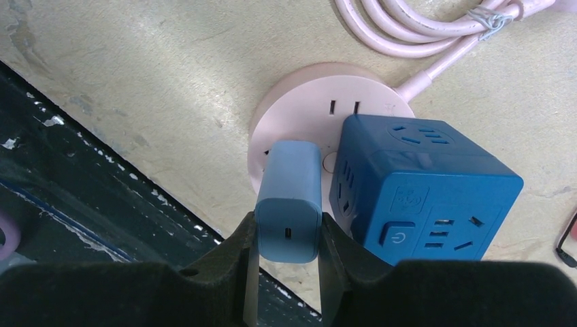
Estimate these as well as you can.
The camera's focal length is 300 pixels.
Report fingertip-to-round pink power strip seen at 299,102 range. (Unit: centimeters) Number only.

5.9

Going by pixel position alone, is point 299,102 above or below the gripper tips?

above

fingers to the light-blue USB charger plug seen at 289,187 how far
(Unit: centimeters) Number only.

3.1

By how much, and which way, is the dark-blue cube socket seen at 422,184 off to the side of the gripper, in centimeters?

right by 4.9

